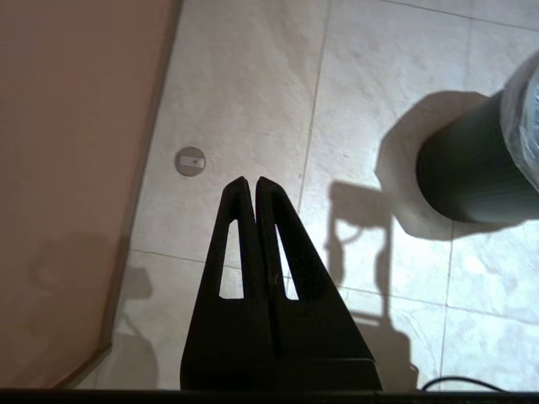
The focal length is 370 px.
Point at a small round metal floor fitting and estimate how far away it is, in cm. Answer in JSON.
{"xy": [190, 160], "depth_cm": 70.2}
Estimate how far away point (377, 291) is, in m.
0.678
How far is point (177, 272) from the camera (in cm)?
67.4
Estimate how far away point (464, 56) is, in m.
0.762
